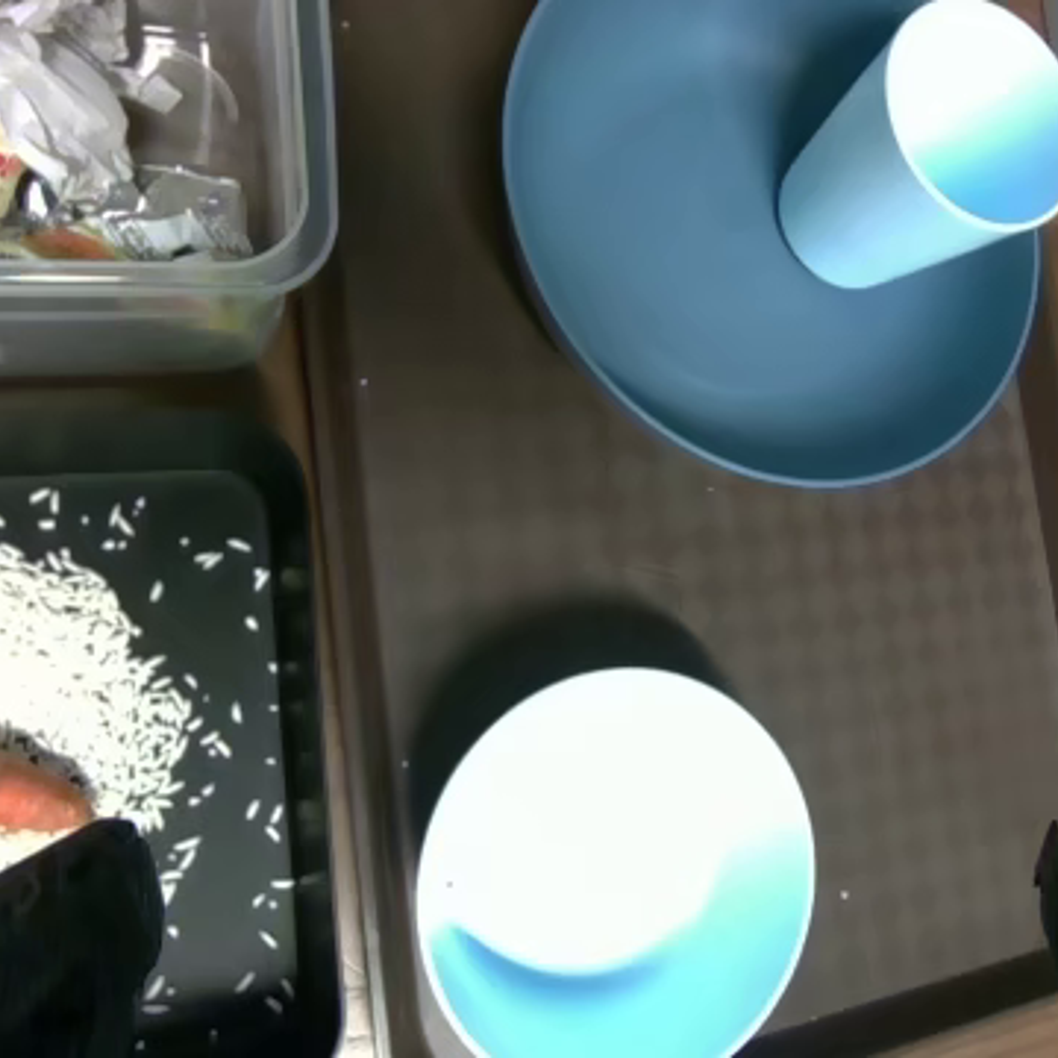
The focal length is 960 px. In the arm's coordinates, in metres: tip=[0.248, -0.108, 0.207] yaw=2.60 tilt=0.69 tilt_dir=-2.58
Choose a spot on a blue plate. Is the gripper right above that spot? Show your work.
Blue plate: pixel (815, 383)
Going straight down, the gripper lands at: (346, 738)
Offset right in the image ≈ 0.166 m
Offset up in the image ≈ 0.129 m
Image right, in the arm's axes = (cos(yaw), sin(yaw)) = (cos(2.60), sin(2.60)) = (-0.857, 0.516)
Image up, in the arm's axes = (-sin(yaw), cos(yaw)) = (-0.516, -0.857)
Move = offset right × image right + offset up × image up = 0.166 × (-0.857, 0.516) + 0.129 × (-0.516, -0.857) = (-0.209, -0.025) m
Target = tip + move = (0.248, -0.108) + (-0.209, -0.025) = (0.039, -0.133) m
Length of the move = √((-0.209)² + (-0.025)²) = 0.210 m
Lined up (within 0.02 m)? 0.210 ≥ 0.02, so no
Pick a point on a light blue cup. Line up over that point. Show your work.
Light blue cup: pixel (874, 195)
Going straight down, the gripper lands at: (346, 738)
Offset right in the image ≈ 0.149 m
Offset up in the image ≈ 0.171 m
Image right, in the arm's axes = (cos(yaw), sin(yaw)) = (cos(2.60), sin(2.60)) = (-0.857, 0.516)
Image up, in the arm's axes = (-sin(yaw), cos(yaw)) = (-0.516, -0.857)
Move = offset right × image right + offset up × image up = 0.149 × (-0.857, 0.516) + 0.171 × (-0.516, -0.857) = (-0.216, -0.070) m
Target = tip + move = (0.248, -0.108) + (-0.216, -0.070) = (0.032, -0.178) m
Length of the move = √((-0.216)² + (-0.070)²) = 0.227 m
Already lined up (within 0.02 m)? 0.227 ≥ 0.02, so no
